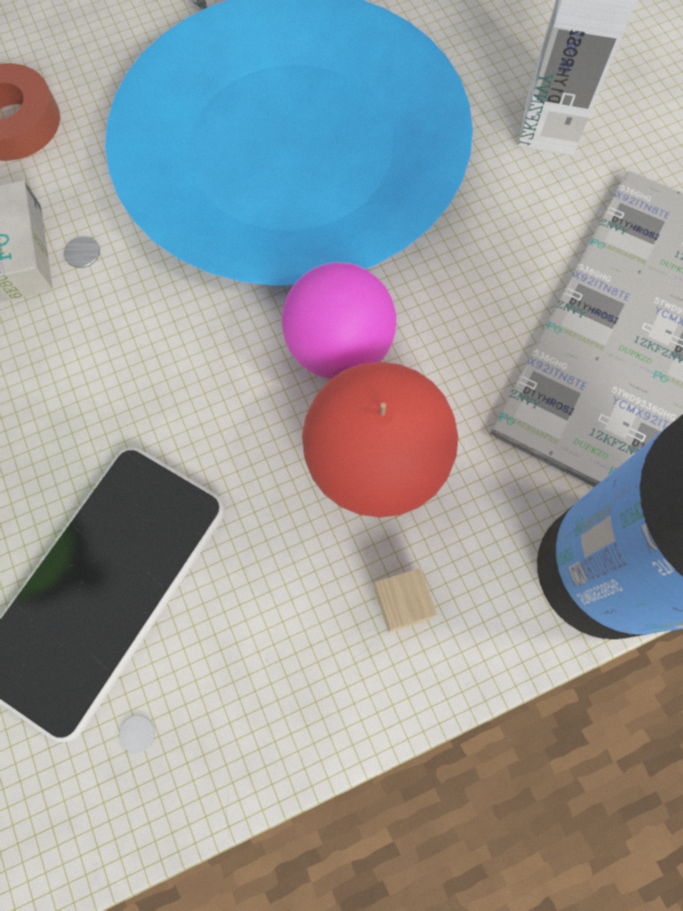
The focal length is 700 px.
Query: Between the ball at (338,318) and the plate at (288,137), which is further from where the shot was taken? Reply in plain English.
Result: I think the plate.
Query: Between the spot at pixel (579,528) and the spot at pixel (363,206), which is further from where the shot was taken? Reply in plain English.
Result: I think the spot at pixel (363,206).
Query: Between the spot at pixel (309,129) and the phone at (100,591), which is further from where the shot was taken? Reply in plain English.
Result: I think the spot at pixel (309,129).
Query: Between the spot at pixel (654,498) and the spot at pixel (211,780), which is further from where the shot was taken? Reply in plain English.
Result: I think the spot at pixel (211,780).
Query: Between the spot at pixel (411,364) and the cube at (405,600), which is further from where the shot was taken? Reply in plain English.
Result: I think the spot at pixel (411,364).
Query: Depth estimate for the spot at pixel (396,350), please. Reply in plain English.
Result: Estimated at 439 mm.
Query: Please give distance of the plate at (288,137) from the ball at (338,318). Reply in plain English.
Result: Straight line: 189 mm.
